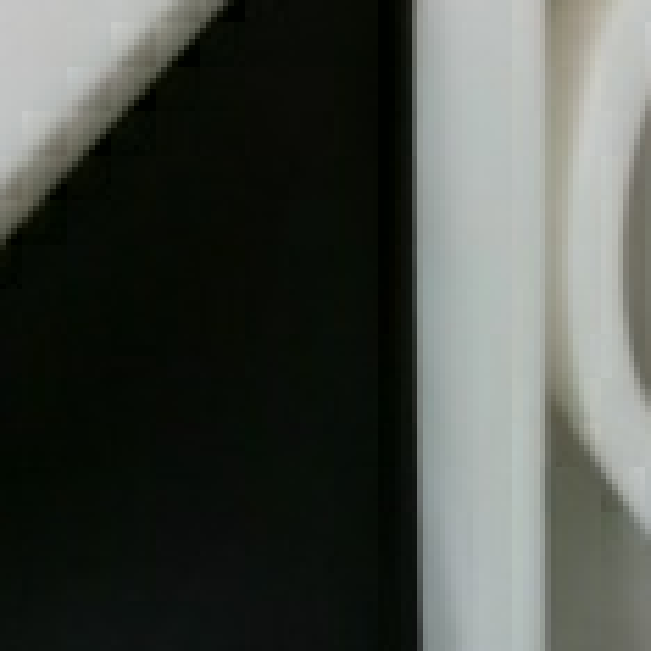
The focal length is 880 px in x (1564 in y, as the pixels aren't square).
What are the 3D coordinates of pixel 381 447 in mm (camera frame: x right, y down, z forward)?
(7, 9, 111)

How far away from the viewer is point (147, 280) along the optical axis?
106 millimetres

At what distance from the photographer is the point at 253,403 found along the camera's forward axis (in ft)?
0.356

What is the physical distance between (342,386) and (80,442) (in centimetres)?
3.0

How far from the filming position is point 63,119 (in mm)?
79

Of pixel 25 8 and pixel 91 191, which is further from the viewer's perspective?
pixel 91 191

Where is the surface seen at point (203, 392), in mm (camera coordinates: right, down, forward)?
(-14, 4, 108)

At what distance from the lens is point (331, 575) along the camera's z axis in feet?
0.364

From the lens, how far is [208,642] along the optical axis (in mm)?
109

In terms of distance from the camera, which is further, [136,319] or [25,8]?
[136,319]

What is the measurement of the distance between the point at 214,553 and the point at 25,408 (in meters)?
0.023

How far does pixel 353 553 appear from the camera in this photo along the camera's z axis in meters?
0.111

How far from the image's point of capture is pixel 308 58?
0.352 ft

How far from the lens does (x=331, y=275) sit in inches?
4.29

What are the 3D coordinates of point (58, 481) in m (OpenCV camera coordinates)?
(-0.030, 0.010, 0.106)

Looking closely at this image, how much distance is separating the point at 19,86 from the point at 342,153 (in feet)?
0.134

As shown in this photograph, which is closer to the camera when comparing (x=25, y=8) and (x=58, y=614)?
(x=25, y=8)

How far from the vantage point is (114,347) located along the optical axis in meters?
0.106

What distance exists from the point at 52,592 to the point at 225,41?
0.135 feet
